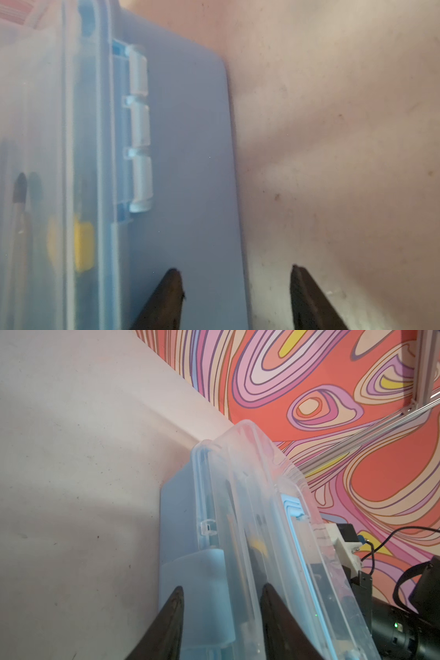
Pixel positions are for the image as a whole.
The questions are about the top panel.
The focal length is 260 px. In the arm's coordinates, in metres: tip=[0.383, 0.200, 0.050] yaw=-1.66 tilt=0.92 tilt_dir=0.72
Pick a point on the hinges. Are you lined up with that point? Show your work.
Hinges: at (139, 126)
Going straight down, the gripper lands at: (281, 257)
Error right in the picture ≈ -0.023 m
Error up in the picture ≈ 0.053 m
Picture right, in the arm's axes = (cos(yaw), sin(yaw)) = (cos(-1.66), sin(-1.66)) = (-0.089, -0.996)
Picture up, in the arm's axes = (-sin(yaw), cos(yaw)) = (0.996, -0.089)
Move = error right × picture right + error up × picture up = -0.023 × (-0.089, -0.996) + 0.053 × (0.996, -0.089) = (0.055, 0.018) m
Goal = tip + move = (0.383, 0.200) + (0.055, 0.018) = (0.438, 0.218) m
Length of the move = √(0.055² + 0.018²) = 0.058 m
Lined up (within 0.02 m)? 0.058 ≥ 0.02, so no
